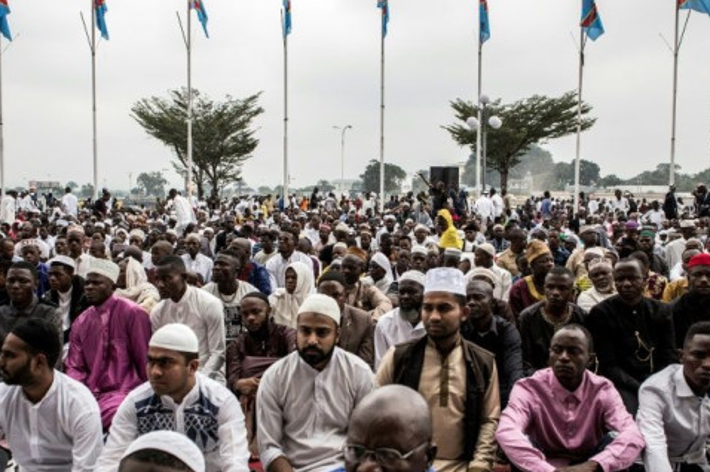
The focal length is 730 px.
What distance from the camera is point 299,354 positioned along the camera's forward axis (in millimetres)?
4572

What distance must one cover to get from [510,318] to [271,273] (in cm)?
474

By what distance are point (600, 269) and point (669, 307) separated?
1057 mm

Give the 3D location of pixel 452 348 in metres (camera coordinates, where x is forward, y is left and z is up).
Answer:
(4.60, -0.61, -0.71)

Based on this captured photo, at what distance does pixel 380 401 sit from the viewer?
2.24 metres

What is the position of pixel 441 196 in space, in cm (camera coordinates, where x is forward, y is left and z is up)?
(1634, -193, 87)

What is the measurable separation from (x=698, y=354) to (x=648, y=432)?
58cm

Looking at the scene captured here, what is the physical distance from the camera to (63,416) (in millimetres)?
4013

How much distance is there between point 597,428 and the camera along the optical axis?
4575 mm

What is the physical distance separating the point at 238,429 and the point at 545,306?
2.99 meters

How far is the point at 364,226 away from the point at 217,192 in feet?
101

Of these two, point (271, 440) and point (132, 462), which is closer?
point (132, 462)

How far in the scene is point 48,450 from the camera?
409 centimetres

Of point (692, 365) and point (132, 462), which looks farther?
point (692, 365)

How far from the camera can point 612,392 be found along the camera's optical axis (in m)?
4.57

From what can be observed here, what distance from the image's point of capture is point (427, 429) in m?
2.26

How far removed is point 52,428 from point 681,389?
380 cm

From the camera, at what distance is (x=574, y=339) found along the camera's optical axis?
4445 millimetres

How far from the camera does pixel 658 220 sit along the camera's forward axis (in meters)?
20.2

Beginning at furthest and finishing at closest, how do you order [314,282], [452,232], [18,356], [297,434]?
[452,232] → [314,282] → [297,434] → [18,356]

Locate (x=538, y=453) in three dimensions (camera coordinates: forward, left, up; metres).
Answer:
(4.37, -1.10, -1.31)

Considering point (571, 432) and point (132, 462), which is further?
point (571, 432)

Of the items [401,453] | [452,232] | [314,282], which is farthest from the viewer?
[452,232]
